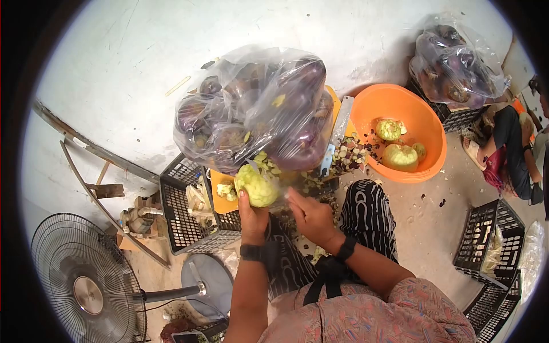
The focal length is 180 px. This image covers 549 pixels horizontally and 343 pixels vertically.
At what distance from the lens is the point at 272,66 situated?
36.7cm

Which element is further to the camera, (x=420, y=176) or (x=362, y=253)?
(x=420, y=176)

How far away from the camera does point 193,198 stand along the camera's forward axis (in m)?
0.95

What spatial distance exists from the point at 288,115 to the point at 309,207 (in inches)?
8.03

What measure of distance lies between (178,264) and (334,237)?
42.79 inches

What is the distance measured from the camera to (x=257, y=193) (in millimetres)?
369

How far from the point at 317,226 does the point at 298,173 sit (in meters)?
0.27

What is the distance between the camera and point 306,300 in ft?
1.02

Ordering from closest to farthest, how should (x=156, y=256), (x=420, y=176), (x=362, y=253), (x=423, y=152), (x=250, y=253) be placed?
1. (x=362, y=253)
2. (x=250, y=253)
3. (x=420, y=176)
4. (x=423, y=152)
5. (x=156, y=256)

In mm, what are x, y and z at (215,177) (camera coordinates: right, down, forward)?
(-296, -15, 656)

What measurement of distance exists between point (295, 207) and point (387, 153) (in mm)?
567

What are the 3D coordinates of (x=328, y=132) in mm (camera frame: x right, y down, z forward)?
(124, -159, 548)

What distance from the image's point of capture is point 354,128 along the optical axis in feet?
1.86

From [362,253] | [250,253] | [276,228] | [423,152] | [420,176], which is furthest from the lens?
[423,152]

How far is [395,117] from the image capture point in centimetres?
80.8

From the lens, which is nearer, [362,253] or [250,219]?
[362,253]

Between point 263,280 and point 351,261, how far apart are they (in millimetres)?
192

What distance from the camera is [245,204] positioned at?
0.37 m

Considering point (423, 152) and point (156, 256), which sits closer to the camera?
point (423, 152)

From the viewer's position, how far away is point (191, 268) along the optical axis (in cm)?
78.5

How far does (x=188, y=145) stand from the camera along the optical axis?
410 mm

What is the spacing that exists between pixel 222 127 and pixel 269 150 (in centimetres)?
13.6

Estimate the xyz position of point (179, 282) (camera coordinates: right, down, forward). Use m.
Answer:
(-0.749, 0.684, 0.863)
